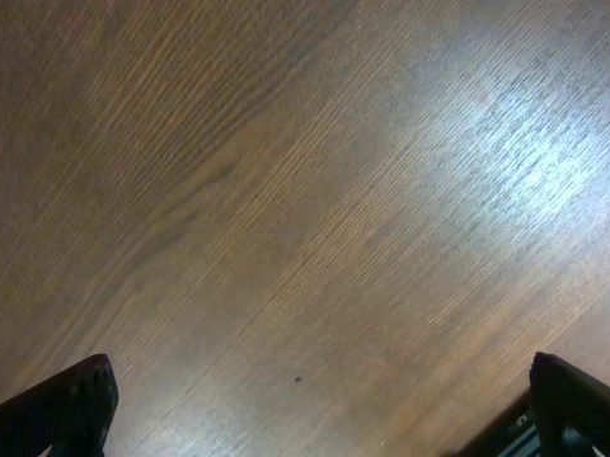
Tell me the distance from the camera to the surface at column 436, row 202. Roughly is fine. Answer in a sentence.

I'd estimate 10 inches.

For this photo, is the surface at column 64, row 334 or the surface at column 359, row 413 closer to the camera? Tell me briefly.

The surface at column 64, row 334, I think.

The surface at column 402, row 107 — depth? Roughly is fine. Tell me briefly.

Depth: 9 inches.

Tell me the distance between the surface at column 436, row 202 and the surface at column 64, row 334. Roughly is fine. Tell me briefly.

Best guess: 10 inches.

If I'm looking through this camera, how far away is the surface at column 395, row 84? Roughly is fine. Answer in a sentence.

The depth is 9 inches.

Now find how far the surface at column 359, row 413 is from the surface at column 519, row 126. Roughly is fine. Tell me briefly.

About 9 inches, straight-line.

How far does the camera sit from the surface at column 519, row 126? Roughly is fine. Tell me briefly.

Depth: 10 inches.

